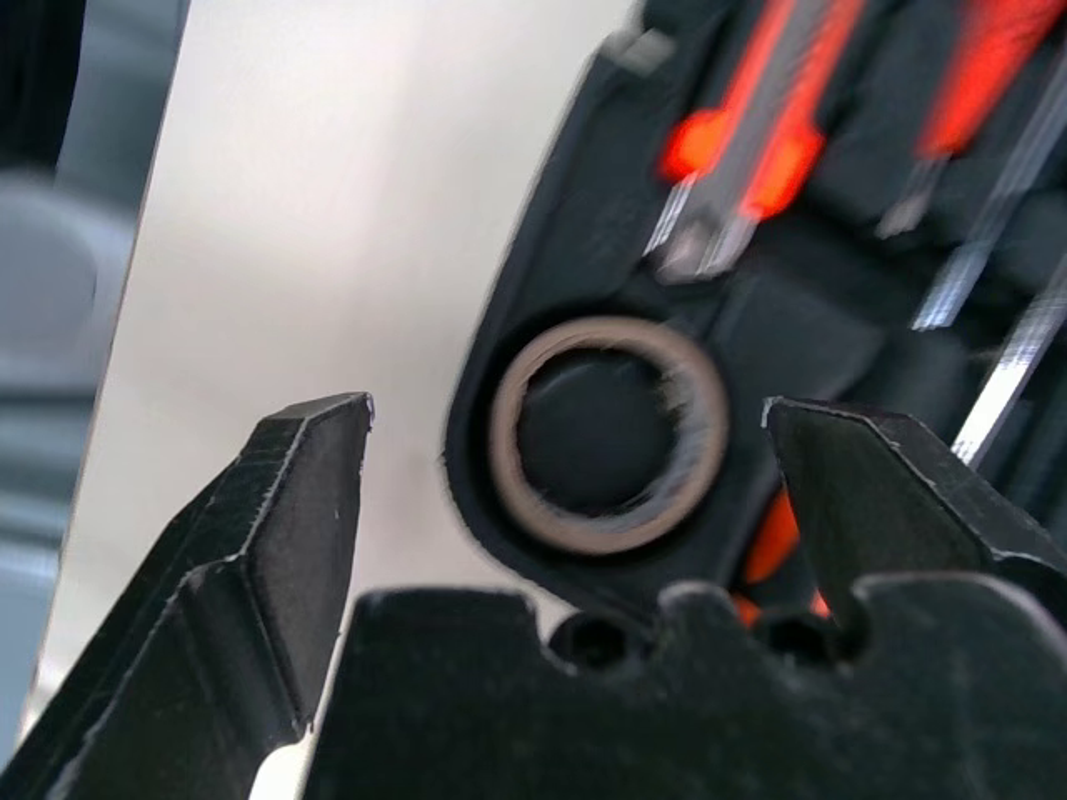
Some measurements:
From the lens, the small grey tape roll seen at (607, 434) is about 0.131 metres away.
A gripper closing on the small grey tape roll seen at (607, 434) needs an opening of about 0.046 metres.
